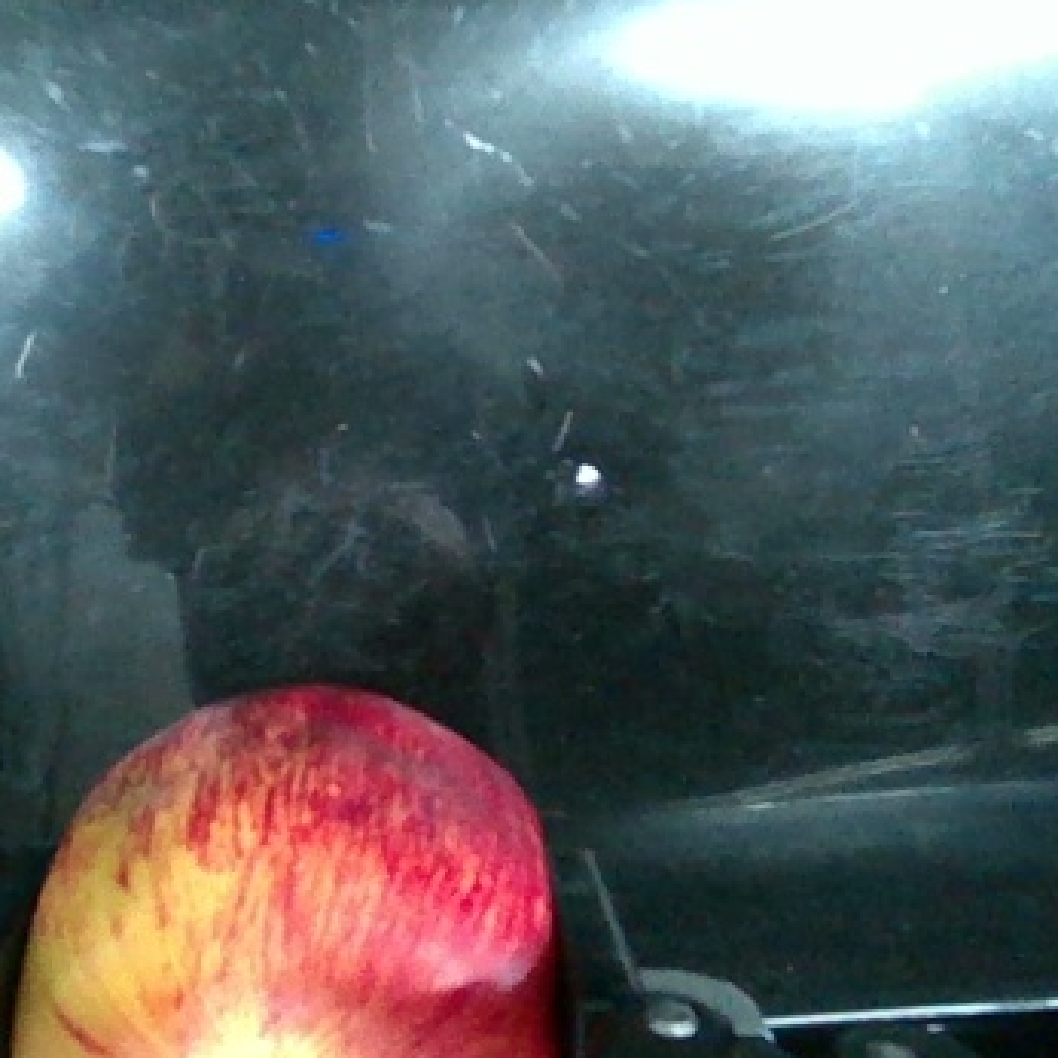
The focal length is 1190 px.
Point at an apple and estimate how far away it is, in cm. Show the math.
Location: (291, 955)
Edges: (28, 949), (556, 949)
Apparent span = 556 − 28 = 528 px
True span ≈ 5.8 cm
Distance = focal length × true span ÷ apparent span = 1190 × 5.8 ÷ 528 = 13.1 cm
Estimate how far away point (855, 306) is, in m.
0.192
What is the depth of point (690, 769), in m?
0.212
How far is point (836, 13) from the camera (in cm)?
18.1
